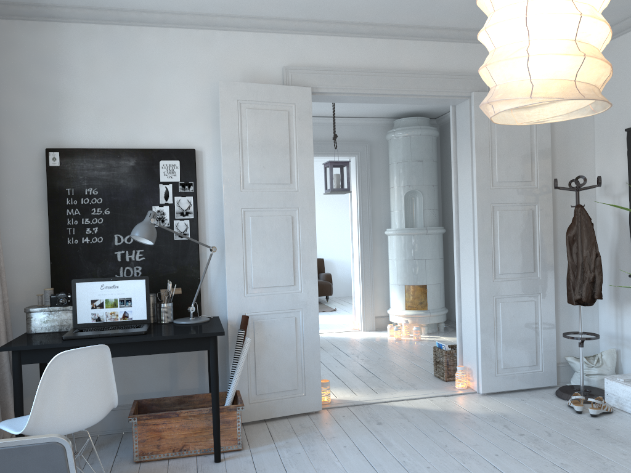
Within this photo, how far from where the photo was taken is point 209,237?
3832 millimetres

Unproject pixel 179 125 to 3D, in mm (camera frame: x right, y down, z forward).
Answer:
(-944, -834, 3778)

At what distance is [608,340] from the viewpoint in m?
4.46

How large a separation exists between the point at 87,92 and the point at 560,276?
384 cm

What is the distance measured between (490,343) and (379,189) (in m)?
3.46

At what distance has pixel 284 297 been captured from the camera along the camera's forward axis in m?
3.84

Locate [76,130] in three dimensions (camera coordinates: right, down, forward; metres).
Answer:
(-1.59, -0.77, 3.63)

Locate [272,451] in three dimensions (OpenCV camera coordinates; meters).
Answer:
(-0.26, 1.23, 3.27)

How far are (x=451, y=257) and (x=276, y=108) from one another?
13.7ft

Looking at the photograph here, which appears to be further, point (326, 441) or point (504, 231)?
point (504, 231)

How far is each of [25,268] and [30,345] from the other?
0.89 m

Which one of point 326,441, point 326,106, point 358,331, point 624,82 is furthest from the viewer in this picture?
point 358,331

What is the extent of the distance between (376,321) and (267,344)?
12.1 ft

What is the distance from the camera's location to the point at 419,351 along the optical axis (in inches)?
232

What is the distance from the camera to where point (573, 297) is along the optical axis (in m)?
4.08

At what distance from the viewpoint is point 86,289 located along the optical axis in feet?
10.8

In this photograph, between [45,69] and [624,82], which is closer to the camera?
[45,69]

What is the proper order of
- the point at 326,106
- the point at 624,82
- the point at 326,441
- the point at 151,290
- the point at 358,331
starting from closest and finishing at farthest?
the point at 326,441 < the point at 151,290 < the point at 624,82 < the point at 326,106 < the point at 358,331

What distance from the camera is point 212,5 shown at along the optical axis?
3.59m

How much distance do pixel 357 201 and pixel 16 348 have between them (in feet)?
16.4

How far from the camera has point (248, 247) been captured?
12.3ft

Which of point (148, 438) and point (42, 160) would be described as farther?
point (42, 160)

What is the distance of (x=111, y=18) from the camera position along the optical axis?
142 inches
